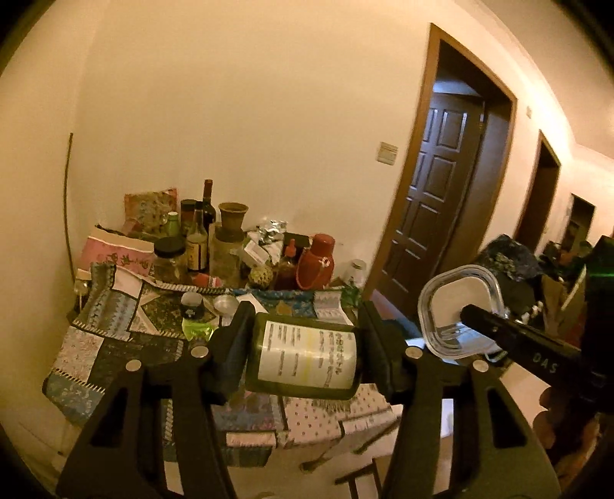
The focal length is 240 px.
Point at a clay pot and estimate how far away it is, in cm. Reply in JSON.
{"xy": [233, 212], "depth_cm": 56.4}
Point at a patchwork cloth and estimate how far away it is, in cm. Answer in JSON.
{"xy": [131, 316], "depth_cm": 42.1}
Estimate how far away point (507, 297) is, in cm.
98.0
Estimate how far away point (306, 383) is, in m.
0.089
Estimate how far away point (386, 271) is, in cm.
198.3
